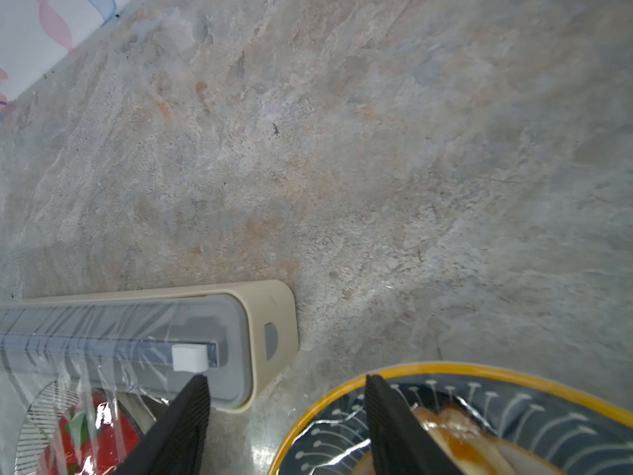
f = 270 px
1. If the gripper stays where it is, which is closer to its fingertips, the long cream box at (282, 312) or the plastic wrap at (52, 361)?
the long cream box
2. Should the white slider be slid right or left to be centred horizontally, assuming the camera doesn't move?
right
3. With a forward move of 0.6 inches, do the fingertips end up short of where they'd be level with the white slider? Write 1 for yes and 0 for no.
1
